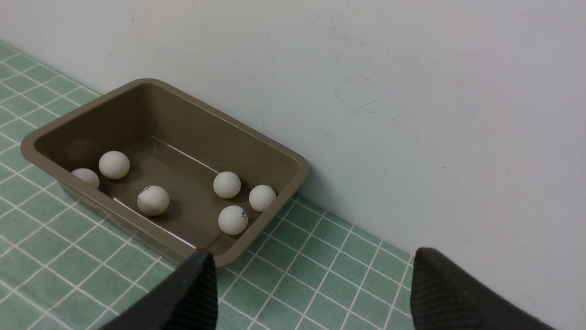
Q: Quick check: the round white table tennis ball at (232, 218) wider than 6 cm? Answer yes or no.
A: No
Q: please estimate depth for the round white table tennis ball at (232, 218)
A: Approximately 55.2 cm
